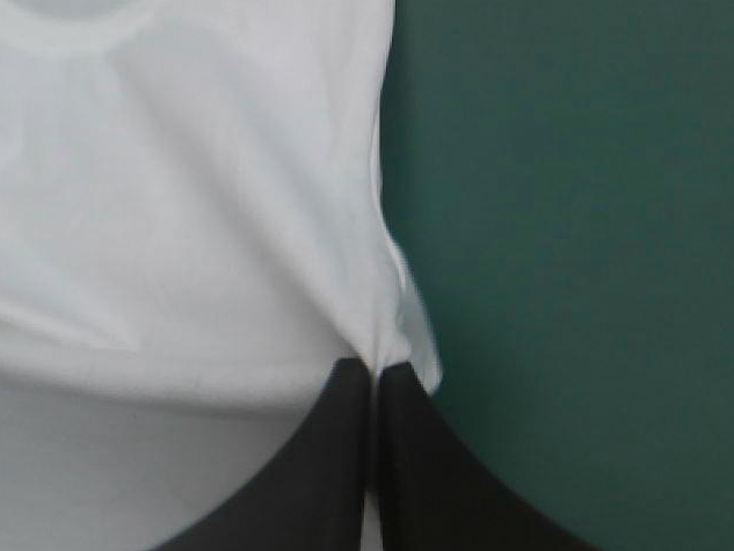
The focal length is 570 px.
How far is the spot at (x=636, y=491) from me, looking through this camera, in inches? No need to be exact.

12 inches.

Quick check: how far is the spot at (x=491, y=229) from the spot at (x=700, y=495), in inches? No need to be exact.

I'd say 7 inches.

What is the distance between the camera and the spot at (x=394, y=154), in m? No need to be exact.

It's 0.32 metres away.

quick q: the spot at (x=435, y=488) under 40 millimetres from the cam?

no

